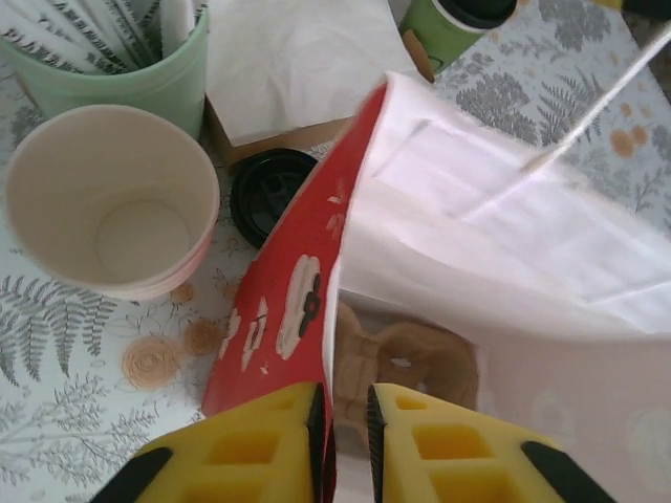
Question: Please say whether the brown cup carrier at pixel (409, 362) appears left or right of the pale green holder at pixel (136, 84) in the photo.
Answer: right

Question: Is advancing the gripper 20 cm too little to take its fingertips up to the loose black lid at pixel (269, 194)? True or false?
Answer: true

Question: Is the loose black lid at pixel (269, 194) farther right than the robot hand? True or false?
Answer: false

